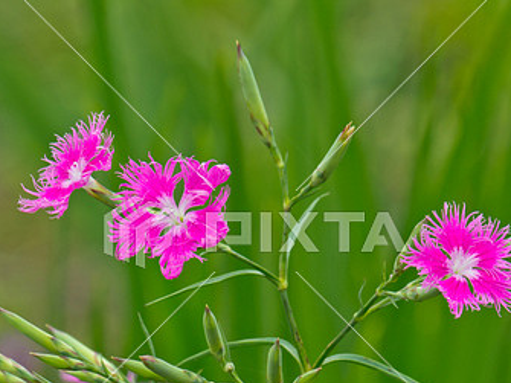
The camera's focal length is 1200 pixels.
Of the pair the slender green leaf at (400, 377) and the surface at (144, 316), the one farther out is the surface at (144, 316).
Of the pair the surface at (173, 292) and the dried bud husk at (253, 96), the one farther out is the surface at (173, 292).
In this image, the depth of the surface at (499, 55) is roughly 51.9 cm.
